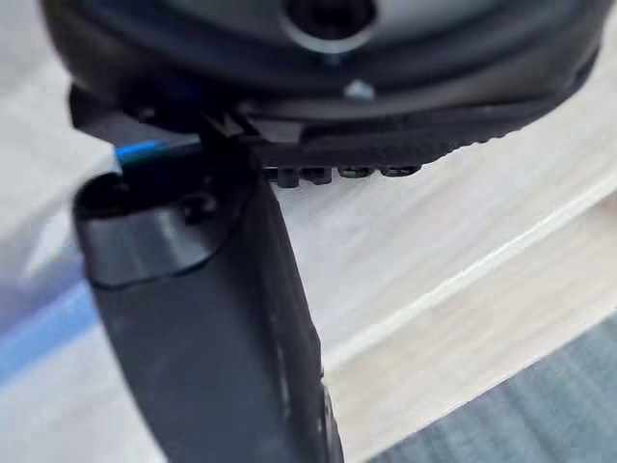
camera depth of the spot at pixel (486,87):
5.4 centimeters
the spot at pixel (486,87) to the folder at (38,338) straight line:
21.4 centimeters
the folder at (38,338) distance to camera:
14.8 centimeters
